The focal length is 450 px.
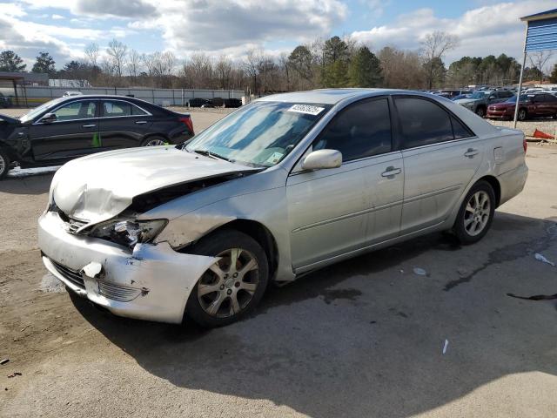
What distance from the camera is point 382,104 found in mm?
4270

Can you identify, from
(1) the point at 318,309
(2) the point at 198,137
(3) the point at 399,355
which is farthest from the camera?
(2) the point at 198,137

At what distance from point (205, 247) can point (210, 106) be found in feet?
172

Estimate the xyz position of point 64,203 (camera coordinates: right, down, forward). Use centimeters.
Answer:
(-161, -4, 341)

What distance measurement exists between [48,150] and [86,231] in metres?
6.68

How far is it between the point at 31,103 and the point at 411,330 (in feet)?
181

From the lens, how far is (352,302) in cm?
377

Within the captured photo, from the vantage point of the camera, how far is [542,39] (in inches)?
615

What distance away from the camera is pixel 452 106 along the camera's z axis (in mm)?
4926

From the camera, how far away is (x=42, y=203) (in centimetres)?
693

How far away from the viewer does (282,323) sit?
340 cm

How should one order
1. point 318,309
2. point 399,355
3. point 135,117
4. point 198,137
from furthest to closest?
point 135,117 → point 198,137 → point 318,309 → point 399,355

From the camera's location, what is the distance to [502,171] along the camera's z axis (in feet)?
17.0

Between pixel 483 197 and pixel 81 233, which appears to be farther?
pixel 483 197

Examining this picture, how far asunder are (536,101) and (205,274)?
27.0 m

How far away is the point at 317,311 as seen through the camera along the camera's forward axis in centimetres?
361

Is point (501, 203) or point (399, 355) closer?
point (399, 355)

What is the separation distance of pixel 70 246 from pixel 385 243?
2679 millimetres

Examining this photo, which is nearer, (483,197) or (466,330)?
(466,330)

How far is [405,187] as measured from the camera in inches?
165

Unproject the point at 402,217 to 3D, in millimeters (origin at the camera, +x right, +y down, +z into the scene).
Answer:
(1171, 78, 4270)

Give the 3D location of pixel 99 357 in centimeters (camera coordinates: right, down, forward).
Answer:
(-117, 97, 296)

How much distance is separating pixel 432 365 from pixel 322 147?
6.02 ft
